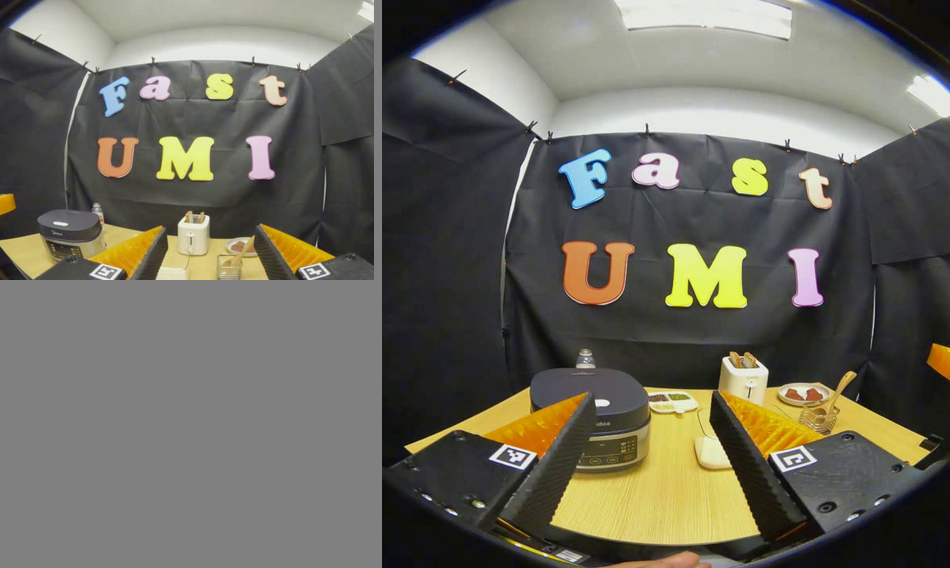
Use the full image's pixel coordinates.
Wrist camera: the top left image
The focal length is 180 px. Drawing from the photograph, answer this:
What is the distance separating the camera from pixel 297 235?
77.4 cm

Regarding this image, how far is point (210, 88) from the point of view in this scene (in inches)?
48.54

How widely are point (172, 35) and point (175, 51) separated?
39.9 cm

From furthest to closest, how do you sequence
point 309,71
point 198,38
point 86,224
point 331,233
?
point 198,38, point 309,71, point 331,233, point 86,224

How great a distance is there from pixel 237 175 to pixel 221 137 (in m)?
0.292

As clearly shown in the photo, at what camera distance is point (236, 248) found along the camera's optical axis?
595 millimetres

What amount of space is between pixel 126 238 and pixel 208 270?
475mm

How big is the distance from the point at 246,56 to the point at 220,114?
78.5 centimetres

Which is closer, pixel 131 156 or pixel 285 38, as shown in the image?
pixel 131 156

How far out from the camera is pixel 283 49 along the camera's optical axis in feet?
4.427

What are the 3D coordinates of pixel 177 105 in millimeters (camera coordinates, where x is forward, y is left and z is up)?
(1220, 73, 278)

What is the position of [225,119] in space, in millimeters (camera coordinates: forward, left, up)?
(1138, -255, 157)

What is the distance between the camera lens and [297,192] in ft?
2.847

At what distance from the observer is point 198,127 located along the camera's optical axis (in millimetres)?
1149

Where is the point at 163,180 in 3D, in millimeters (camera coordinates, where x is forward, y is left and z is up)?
(1053, 154, -286)

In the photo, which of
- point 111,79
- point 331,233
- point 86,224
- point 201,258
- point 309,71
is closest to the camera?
point 86,224

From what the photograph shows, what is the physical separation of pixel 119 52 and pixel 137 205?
70.19 inches

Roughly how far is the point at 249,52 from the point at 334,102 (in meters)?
0.938

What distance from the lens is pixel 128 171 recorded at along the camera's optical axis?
1.091 m

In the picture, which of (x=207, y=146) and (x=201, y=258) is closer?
(x=201, y=258)

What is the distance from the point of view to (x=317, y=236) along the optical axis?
736mm

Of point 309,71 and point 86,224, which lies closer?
point 86,224

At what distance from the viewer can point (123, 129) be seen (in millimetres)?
1199
